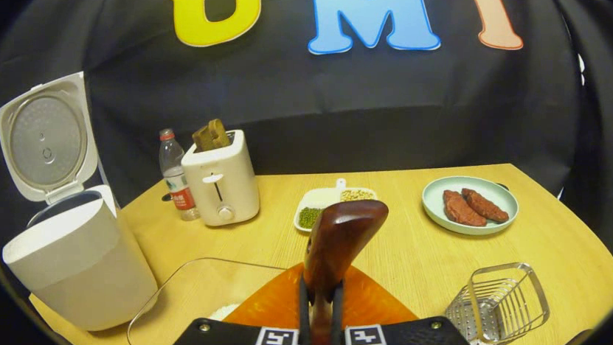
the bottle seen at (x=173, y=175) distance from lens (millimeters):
440
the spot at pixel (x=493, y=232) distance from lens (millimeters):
301
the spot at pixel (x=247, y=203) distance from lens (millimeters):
468
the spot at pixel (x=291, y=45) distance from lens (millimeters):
515
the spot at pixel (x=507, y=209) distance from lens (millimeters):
333
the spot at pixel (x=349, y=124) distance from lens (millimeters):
583
